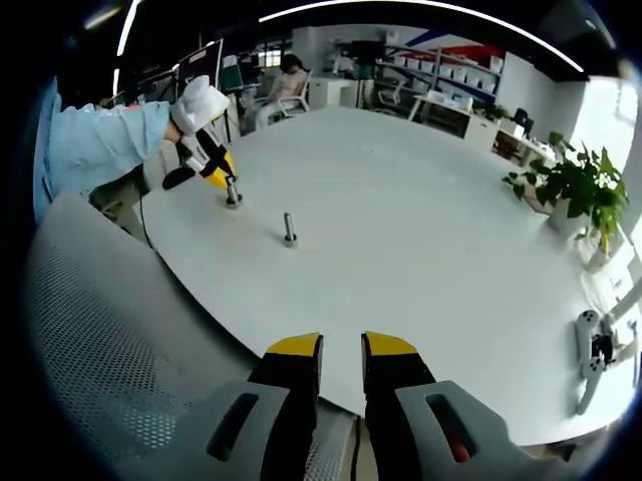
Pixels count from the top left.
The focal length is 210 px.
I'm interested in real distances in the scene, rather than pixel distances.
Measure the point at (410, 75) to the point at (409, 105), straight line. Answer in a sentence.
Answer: Measured in 3D, the distance from the point at (410, 75) to the point at (409, 105) is 86cm.
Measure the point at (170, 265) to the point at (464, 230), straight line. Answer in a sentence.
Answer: Measured in 3D, the distance from the point at (170, 265) to the point at (464, 230) is 57cm.
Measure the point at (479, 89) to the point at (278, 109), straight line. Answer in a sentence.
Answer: Measured in 3D, the distance from the point at (479, 89) to the point at (278, 109) is 415cm.
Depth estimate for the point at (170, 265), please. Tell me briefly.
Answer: Measured from the camera, the point at (170, 265) is 29cm away.
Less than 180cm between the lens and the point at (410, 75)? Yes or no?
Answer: No.
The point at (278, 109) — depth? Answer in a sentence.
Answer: In camera coordinates, the point at (278, 109) has a depth of 205cm.
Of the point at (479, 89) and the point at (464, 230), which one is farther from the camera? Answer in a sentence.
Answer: Between the point at (464, 230) and the point at (479, 89), the greater distance from the camera belongs to the point at (479, 89).
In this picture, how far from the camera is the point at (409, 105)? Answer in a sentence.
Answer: The distance between the lens and the point at (409, 105) is 398cm.
